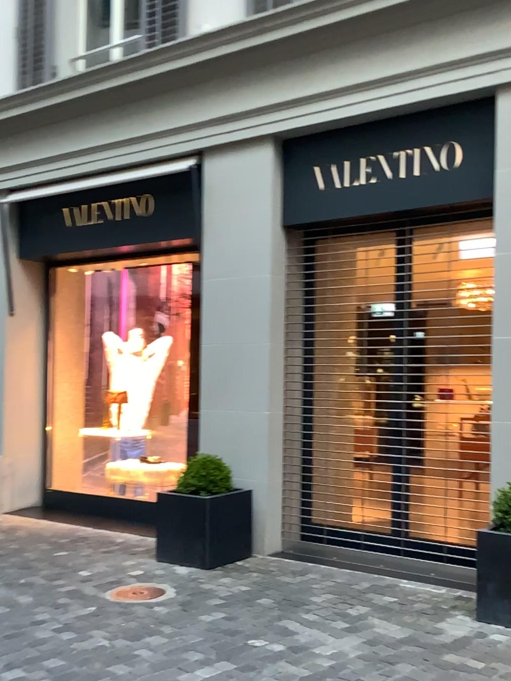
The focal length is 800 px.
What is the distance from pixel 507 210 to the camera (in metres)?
4.87

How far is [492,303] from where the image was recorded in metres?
4.92

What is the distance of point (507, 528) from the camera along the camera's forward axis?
13.9ft

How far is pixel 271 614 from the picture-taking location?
4.42 m

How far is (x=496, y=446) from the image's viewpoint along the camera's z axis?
4878 millimetres

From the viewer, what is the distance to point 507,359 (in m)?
4.82

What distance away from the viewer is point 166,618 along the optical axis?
4375 millimetres

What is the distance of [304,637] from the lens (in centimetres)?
402
